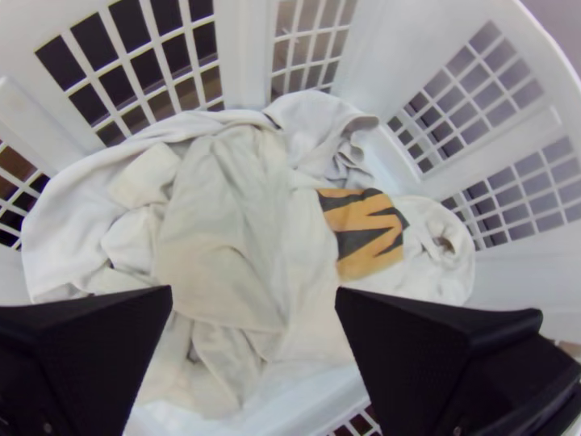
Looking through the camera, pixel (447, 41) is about 8 in away.
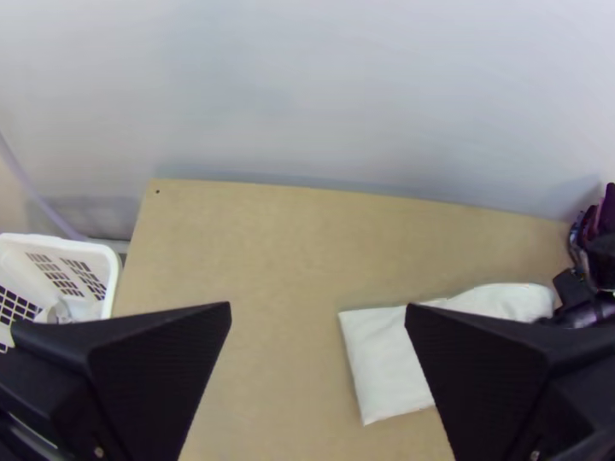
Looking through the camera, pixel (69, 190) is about 22 in away.
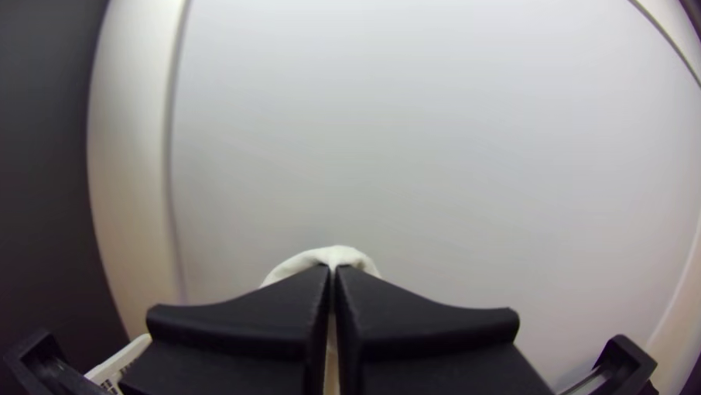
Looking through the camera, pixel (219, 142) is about 22 in away.
